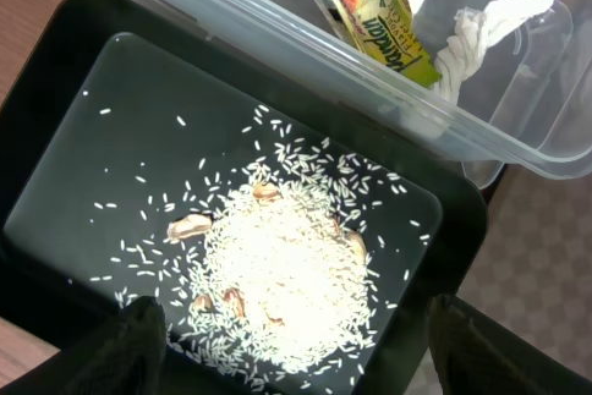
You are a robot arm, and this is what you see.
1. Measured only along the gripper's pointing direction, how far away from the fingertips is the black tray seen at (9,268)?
0.13m
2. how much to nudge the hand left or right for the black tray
Left 0.18m
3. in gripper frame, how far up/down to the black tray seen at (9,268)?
Down 0.09m
